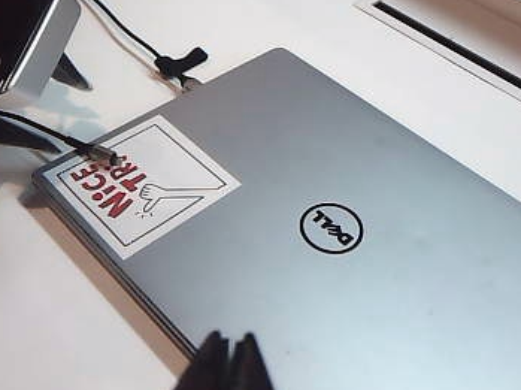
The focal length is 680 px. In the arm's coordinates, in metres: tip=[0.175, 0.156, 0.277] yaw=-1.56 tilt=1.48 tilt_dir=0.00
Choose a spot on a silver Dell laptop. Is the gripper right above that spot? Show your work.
Silver Dell laptop: at (350, 248)
Where the gripper would land: below the picture
Offset right in the picture ≈ 0.067 m
Offset up in the picture ≈ 0.223 m
Picture right, in the arm's axes = (cos(yaw), sin(yaw)) = (cos(-1.56), sin(-1.56)) = (0.011, -1.000)
Picture up, in the arm's axes = (-sin(yaw), cos(yaw)) = (1.000, 0.011)
Move = offset right × picture right + offset up × picture up = 0.067 × (0.011, -1.000) + 0.223 × (1.000, 0.011) = (0.224, -0.065) m
Goal = tip + move = (0.175, 0.156) + (0.224, -0.065) = (0.399, 0.091) m
Distance to move = √(0.224² + (-0.065)²) = 0.233 m
Lined up (within 0.02 m)? 0.233 ≥ 0.02, so no
